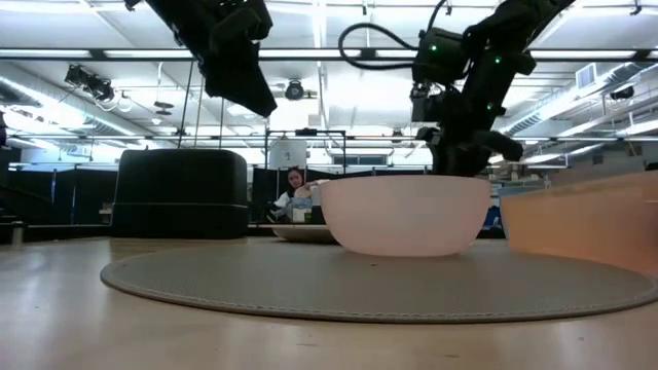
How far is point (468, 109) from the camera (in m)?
0.44
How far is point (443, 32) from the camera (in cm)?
47.9
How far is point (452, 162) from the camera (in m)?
0.45
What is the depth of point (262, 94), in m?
0.41
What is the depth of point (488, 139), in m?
0.38
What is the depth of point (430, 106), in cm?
42.0
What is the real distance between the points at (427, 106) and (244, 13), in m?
0.24
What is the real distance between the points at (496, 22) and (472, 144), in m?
0.17
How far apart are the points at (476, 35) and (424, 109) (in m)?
0.12
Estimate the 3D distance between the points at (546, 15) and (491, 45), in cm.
7.1
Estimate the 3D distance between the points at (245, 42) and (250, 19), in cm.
4.2
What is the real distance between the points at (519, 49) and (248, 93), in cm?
37.8
